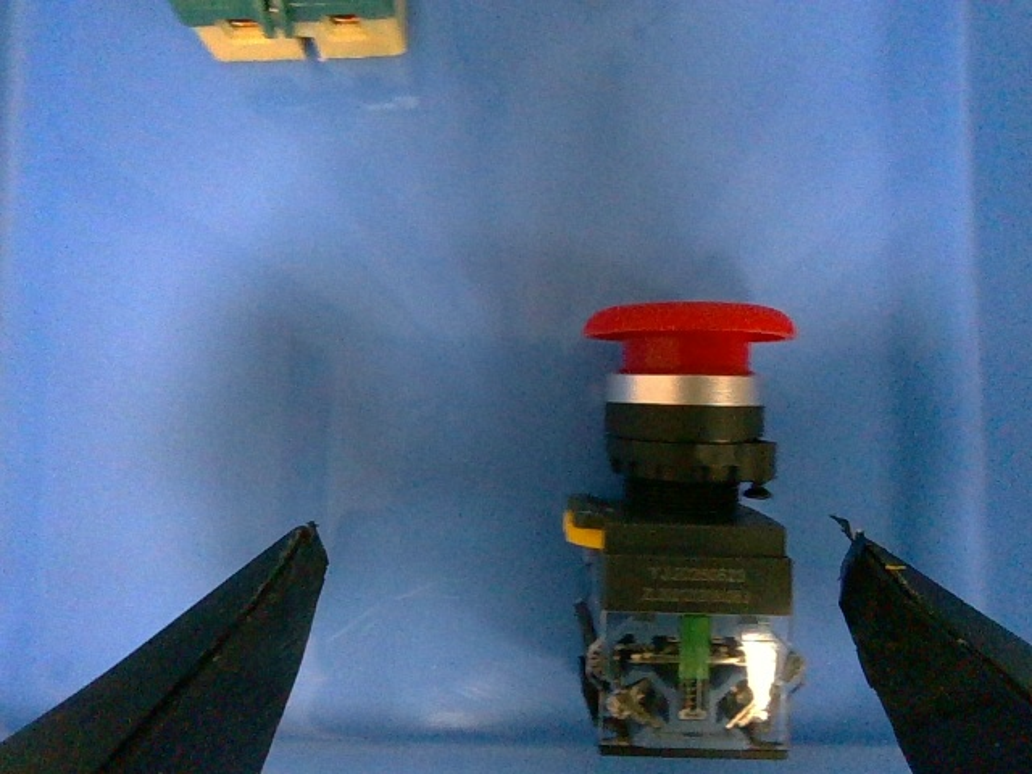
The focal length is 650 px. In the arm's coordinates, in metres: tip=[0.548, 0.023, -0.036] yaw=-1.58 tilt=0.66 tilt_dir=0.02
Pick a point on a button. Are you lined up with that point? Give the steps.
Button: pixel (689, 534)
Spot straight below the gripper: (567, 528)
Gap right in the picture ≈ 0.020 m
Gap up in the picture ≈ 0.000 m
Picture right, in the arm's axes = (cos(yaw), sin(yaw)) = (cos(-1.58), sin(-1.58)) = (-0.009, -1.000)
Picture up, in the arm's axes = (-sin(yaw), cos(yaw)) = (1.000, -0.009)
Move = gap right × picture right + gap up × picture up = 0.020 × (-0.009, -1.000) + 0.000 × (1.000, -0.009) = (0.000, -0.020) m
Goal = tip + move = (0.548, 0.023) + (0.000, -0.020) = (0.548, 0.003) m
Length of the move = √(0.000² + (-0.020)²) = 0.02000 m
Lined up (within 0.02 m)? 0.02000 ≥ 0.02, so no
